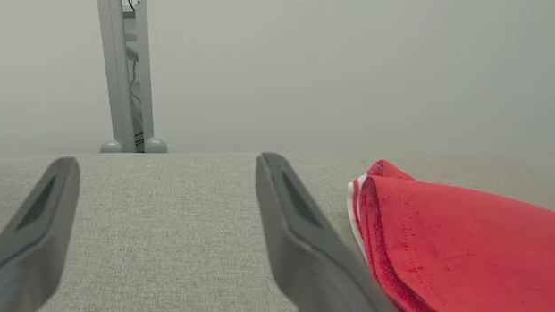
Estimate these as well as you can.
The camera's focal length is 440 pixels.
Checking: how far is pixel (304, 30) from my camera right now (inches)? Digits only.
25.9
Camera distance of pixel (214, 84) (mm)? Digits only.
673
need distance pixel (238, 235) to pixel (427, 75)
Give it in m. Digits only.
0.506
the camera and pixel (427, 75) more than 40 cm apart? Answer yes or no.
Yes.
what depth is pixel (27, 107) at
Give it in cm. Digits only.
63.0
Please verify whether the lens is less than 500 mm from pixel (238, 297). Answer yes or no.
Yes.
